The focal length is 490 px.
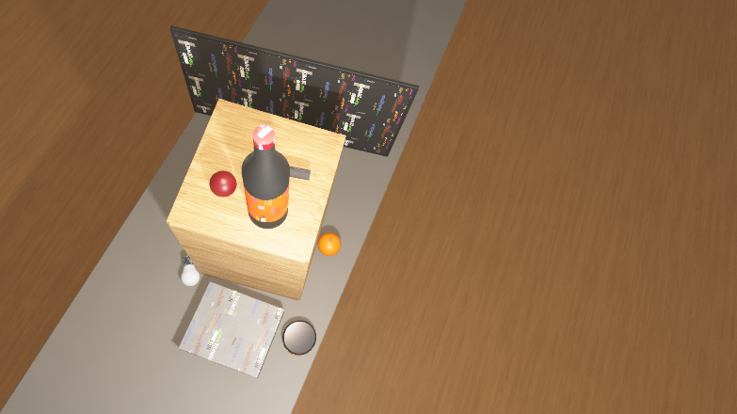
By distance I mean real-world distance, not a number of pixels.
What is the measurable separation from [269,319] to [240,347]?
0.094m

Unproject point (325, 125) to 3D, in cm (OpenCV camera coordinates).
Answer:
(-11.6, -21.7, 130.5)

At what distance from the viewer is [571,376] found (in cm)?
228.3

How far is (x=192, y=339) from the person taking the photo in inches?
45.94

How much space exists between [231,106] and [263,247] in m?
0.311

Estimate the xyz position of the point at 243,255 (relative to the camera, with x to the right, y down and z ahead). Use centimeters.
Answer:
(-25.2, 9.7, 98.5)

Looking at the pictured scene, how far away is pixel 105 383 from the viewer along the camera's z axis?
1.156 meters

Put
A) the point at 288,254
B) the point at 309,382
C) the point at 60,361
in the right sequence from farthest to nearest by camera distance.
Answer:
1. the point at 309,382
2. the point at 60,361
3. the point at 288,254

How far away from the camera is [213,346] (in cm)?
116.9

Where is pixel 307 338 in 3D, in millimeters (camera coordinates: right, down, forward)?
(-154, 329, 1236)

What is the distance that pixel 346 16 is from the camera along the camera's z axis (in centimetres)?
165.8

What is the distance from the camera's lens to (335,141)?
102.2cm

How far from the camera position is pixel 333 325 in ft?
7.161

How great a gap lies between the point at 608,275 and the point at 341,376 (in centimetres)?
142.4

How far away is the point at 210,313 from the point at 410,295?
4.095 ft

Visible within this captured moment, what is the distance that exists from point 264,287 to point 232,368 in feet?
0.670

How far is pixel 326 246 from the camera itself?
1307mm

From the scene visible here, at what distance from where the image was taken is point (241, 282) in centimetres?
125.8

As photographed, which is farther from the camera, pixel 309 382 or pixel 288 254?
pixel 309 382

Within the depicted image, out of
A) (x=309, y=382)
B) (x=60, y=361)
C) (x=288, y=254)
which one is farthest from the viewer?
(x=309, y=382)

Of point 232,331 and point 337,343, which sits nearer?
point 232,331

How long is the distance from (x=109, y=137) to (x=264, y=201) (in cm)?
187.5
